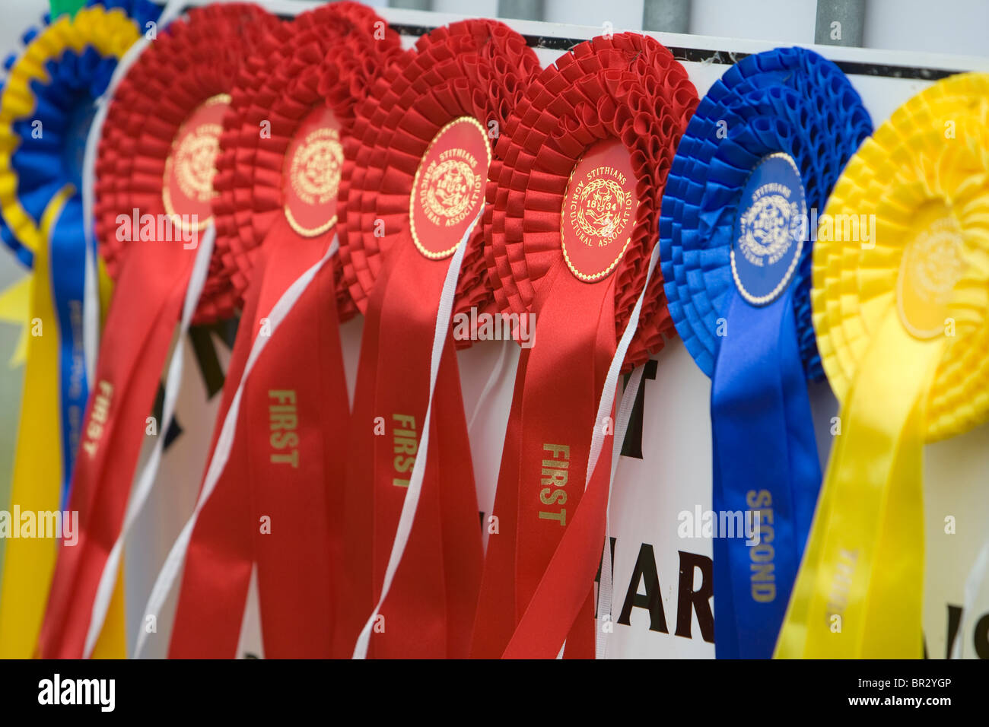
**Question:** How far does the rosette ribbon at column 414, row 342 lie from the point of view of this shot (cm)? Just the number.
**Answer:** 65.0

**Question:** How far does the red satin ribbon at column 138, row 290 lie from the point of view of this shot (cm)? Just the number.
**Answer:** 73.9

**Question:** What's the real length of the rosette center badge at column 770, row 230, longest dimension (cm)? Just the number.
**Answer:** 5.3

